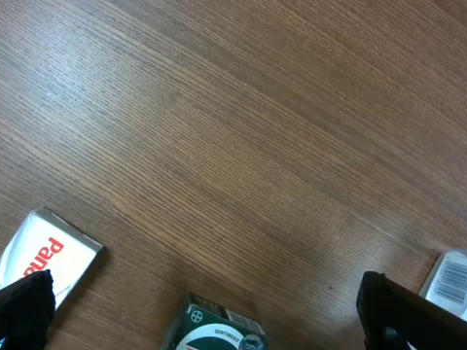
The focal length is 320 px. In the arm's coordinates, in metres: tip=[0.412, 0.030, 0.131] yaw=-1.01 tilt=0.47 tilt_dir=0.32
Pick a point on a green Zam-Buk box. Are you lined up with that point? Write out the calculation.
Green Zam-Buk box: at (208, 329)
Spot straight below the gripper: (183, 221)
Error right in the image ~ 0.017 m
Error up in the image ~ -0.070 m
Image right, in the arm's axes = (cos(yaw), sin(yaw)) = (cos(-1.01), sin(-1.01)) = (0.532, -0.847)
Image up, in the arm's axes = (-sin(yaw), cos(yaw)) = (0.847, 0.532)
Move = error right * image right + error up * image up = 0.017 * (0.532, -0.847) + (-0.070) * (0.847, 0.532) = (-0.050, -0.052) m
New position = tip + move = (0.412, 0.030) + (-0.050, -0.052) = (0.362, -0.022) m
Length of the move = sqrt((-0.050)**2 + (-0.052)**2) = 0.072 m
Lined up (within 0.02 m)? 0.072 >= 0.02, so no
